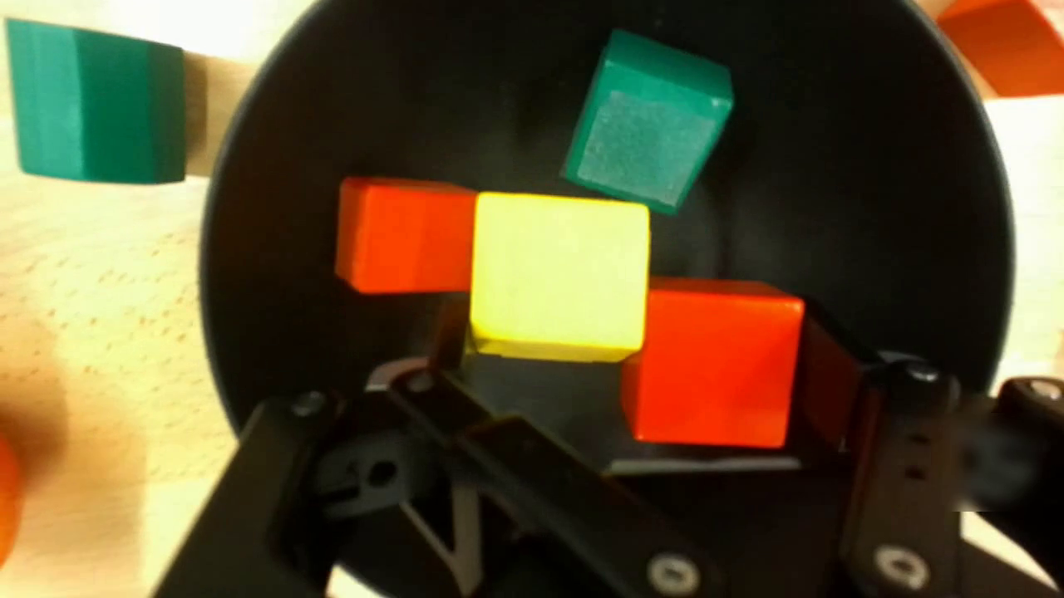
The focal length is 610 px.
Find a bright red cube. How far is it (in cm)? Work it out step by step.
Pixel: (717, 365)
Endpoints: (638, 355), (794, 376)
Apparent size = √((794 − 638)² + (376 − 355)²) = 157 px
True size ≈ 3.8 cm
Depth = focal length × true size ÷ apparent size = 610 × 3.8 ÷ 157 = 14.8 cm
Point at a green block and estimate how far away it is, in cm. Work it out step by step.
Pixel: (653, 125)
Endpoints: (585, 101), (712, 147)
Apparent size = √((712 − 585)² + (147 − 101)²) = 135 px
True size ≈ 3.3 cm
Depth = focal length × true size ÷ apparent size = 610 × 3.3 ÷ 135 = 14.9 cm
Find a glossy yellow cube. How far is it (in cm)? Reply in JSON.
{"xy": [559, 273], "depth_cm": 14.0}
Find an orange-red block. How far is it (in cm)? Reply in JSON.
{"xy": [408, 237], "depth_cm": 15.2}
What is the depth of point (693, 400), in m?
0.148
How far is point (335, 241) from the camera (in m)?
0.165
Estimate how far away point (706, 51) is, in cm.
16.2
